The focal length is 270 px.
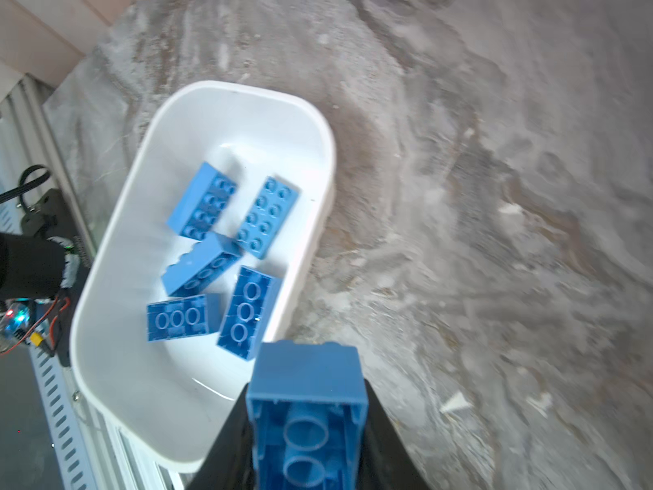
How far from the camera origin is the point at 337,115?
0.248 metres

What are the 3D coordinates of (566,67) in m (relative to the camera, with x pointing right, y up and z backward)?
(0.171, 0.120, -0.214)

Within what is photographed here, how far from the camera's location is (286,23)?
27.5cm

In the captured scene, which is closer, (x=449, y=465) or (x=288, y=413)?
(x=288, y=413)

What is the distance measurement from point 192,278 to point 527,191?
10.50 inches

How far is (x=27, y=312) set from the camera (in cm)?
27.9

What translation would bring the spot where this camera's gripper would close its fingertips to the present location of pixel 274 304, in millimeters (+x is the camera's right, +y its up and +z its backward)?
(-32, 5, -120)

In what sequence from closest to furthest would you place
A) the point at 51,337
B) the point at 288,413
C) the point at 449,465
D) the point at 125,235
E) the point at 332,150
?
the point at 288,413 → the point at 332,150 → the point at 449,465 → the point at 125,235 → the point at 51,337

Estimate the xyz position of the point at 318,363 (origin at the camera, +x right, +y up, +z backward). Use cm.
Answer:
(-0.3, -3.1, -7.8)

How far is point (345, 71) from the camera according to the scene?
9.94 inches

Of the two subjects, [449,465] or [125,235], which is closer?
[449,465]

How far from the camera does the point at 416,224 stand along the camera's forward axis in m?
0.219

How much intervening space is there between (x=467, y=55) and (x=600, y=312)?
195 mm

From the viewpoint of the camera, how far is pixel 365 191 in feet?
0.760

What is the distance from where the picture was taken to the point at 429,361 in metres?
0.204

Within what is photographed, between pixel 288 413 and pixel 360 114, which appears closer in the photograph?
pixel 288 413

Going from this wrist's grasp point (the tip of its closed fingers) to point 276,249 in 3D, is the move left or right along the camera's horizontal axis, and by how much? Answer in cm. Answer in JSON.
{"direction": "left", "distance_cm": 3.5}

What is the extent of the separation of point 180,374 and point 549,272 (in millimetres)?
299

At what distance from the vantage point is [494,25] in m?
0.229

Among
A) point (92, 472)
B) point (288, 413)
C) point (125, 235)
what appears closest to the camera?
point (288, 413)

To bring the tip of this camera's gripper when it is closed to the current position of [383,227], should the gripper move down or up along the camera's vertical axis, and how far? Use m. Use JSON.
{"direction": "up", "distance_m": 0.062}

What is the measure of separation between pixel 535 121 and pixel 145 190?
30.9 centimetres

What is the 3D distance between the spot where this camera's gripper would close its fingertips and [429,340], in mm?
140

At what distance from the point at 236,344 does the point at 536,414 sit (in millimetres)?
207

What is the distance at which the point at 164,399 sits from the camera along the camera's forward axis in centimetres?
21.5

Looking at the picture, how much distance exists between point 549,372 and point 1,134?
698mm

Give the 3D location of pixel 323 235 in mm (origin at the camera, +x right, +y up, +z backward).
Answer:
(-4, 8, -234)
